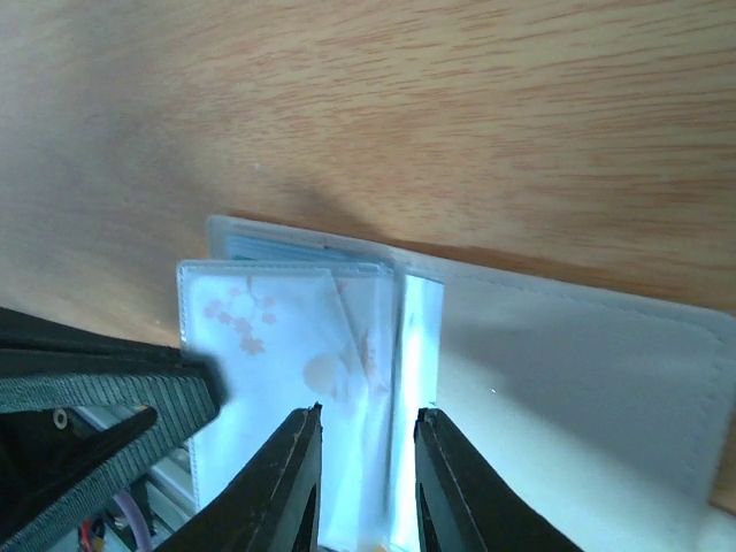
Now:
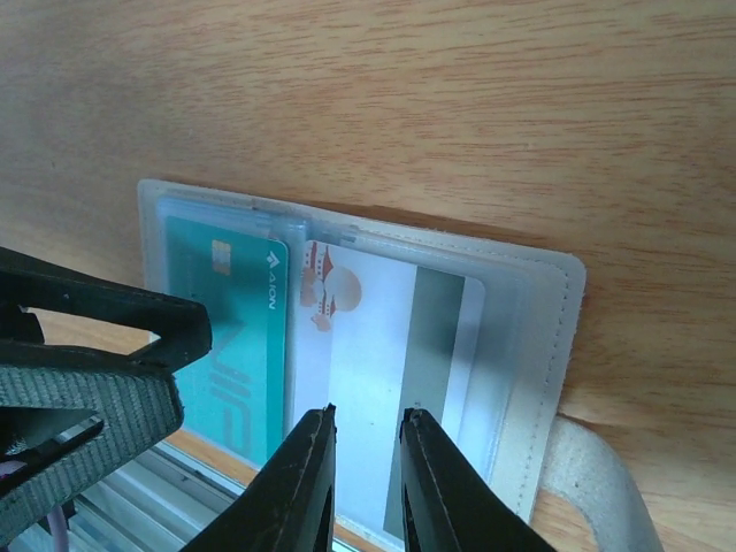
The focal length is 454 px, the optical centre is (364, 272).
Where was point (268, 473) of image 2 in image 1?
on the gripper
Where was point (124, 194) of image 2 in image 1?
[193, 229]
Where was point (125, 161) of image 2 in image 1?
[193, 196]
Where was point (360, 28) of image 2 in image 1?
[443, 46]
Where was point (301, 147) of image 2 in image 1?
[377, 181]
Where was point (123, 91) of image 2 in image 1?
[189, 126]
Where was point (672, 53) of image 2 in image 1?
out of view
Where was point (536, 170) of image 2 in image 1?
[672, 206]
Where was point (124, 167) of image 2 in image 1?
[192, 202]
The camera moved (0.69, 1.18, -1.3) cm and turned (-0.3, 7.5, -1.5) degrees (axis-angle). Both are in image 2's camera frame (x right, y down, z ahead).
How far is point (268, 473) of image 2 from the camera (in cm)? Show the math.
Match in image 1: it moves with the camera, so can't triangulate
Estimated depth ≈ 6.6 cm
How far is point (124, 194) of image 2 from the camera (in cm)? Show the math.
Match in image 1: (193, 229)
Lens distortion: small
With the camera's turn undone = (193, 229) rotated by (0.3, -7.5, 1.5) degrees = (122, 218)
Disparity in y = 218 − 194 = 24 px
Pixels from centre = 218 − 272 = -54 px
Depth = (focal length × move down − pixels from centre × move ahead) / disparity = (454 × 1.18 − (-54) × (-1.3)) / 24 = (535.72 − 70.2) / 24 = 465.52 / 24 = 19.4 cm
